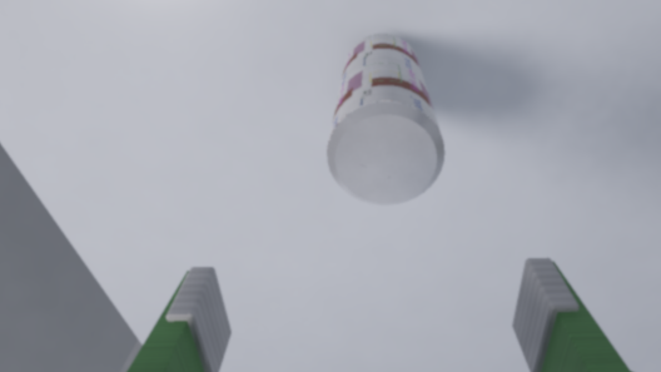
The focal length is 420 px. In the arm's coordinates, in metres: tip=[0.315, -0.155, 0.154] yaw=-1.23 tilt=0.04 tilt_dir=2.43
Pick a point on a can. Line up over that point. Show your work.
Can: at (384, 125)
Going straight down, the gripper lands at: (371, 151)
Error right in the image ≈ 0.005 m
Error up in the image ≈ 0.012 m
Image right, in the arm's axes = (cos(yaw), sin(yaw)) = (cos(-1.23), sin(-1.23)) = (0.334, -0.942)
Image up, in the arm's axes = (-sin(yaw), cos(yaw)) = (0.942, 0.334)
Move = error right * image right + error up * image up = 0.005 * (0.334, -0.942) + 0.012 * (0.942, 0.334) = (0.013, -0.001) m
Target = tip + move = (0.315, -0.155) + (0.013, -0.001) = (0.328, -0.156) m
Distance to move = sqrt(0.013^2 + (-0.001)^2) = 0.013 m
Already lined up (within 0.02 m)? 0.013 < 0.02, so yes
